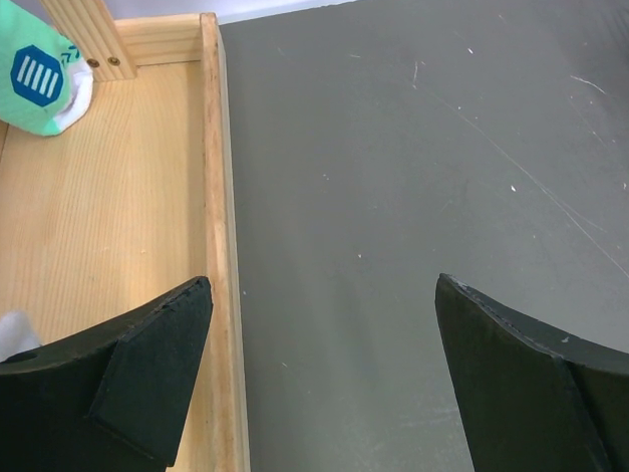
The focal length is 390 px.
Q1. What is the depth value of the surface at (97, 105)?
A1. Approximately 41 cm

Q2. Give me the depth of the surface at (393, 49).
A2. Approximately 45 cm

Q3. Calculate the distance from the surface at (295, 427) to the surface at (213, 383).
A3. Approximately 8 cm

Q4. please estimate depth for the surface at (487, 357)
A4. Approximately 10 cm

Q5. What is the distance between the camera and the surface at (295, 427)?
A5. Approximately 29 cm

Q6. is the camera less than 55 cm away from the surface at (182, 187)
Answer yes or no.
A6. Yes

